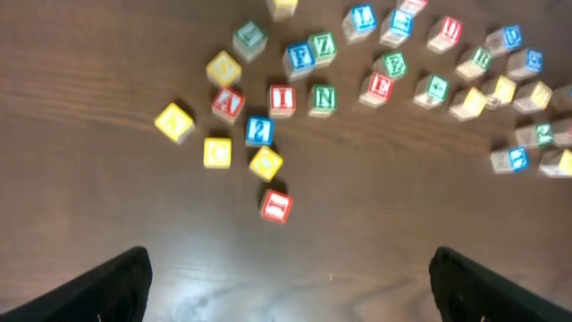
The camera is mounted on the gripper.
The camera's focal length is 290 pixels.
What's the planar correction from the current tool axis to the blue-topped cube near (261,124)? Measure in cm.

Left 3.1 centimetres and down 3.9 centimetres.

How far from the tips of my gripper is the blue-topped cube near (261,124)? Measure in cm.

25.8 centimetres.

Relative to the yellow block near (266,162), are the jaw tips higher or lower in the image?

Lower.

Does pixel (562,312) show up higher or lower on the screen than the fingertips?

Lower.

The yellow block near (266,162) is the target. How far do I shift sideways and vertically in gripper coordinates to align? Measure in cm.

Left 2.5 centimetres and down 7.8 centimetres.

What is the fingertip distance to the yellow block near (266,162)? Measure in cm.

24.8 centimetres.

